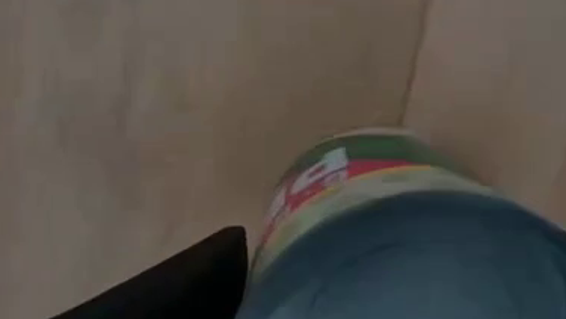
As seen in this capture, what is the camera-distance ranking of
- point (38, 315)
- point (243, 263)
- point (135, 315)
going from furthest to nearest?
point (38, 315) → point (243, 263) → point (135, 315)

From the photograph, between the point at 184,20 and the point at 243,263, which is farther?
the point at 184,20

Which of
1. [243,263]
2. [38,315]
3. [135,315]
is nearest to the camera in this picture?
[135,315]

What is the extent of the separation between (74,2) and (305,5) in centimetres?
5.6

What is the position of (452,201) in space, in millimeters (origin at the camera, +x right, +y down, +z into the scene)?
(28, 7, 77)

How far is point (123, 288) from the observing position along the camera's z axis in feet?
0.26

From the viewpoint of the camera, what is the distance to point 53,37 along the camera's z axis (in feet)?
0.43

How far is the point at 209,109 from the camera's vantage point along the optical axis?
0.13 meters

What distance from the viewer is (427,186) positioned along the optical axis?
8.0 centimetres

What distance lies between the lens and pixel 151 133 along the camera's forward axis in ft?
0.44

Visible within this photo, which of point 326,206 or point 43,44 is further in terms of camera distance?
point 43,44

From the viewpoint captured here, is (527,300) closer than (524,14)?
Yes

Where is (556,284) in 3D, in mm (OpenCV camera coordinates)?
(49, 23, 81)

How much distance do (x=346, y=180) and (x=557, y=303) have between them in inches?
1.77

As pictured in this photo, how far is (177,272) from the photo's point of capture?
83 millimetres

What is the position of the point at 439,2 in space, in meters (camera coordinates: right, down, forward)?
(0.041, -0.041, 0.125)

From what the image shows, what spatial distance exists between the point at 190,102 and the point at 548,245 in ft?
0.30

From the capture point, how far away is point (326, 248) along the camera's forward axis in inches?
3.13

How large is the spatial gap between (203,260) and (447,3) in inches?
3.53

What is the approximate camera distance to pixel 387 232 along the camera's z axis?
0.08 meters

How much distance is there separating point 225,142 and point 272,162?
0.53 inches

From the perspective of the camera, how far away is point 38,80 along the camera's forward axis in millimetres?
133

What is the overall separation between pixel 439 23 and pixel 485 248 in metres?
0.07
